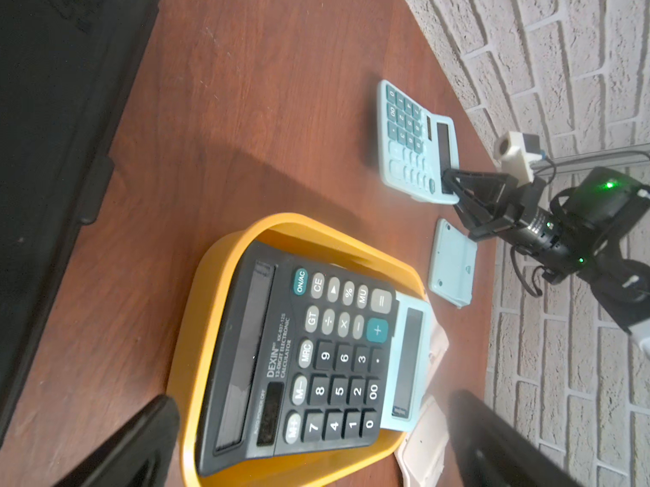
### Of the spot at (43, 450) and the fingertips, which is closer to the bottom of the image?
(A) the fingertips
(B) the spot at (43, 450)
(B) the spot at (43, 450)

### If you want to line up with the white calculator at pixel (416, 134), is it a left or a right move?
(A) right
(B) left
(A) right

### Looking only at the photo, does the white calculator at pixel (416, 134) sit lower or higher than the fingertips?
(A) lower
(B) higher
(B) higher

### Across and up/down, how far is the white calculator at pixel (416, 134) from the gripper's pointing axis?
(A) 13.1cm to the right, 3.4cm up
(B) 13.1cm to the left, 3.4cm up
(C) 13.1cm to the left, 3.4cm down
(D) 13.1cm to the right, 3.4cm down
(A) 13.1cm to the right, 3.4cm up

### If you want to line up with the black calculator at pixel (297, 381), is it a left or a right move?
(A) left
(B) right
(A) left

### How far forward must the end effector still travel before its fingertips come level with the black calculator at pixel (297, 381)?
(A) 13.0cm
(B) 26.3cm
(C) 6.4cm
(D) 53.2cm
(C) 6.4cm

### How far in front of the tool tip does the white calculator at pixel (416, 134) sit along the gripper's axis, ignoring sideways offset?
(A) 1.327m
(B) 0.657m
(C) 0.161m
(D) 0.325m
(D) 0.325m

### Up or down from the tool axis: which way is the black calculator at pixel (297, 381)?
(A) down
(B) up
(A) down

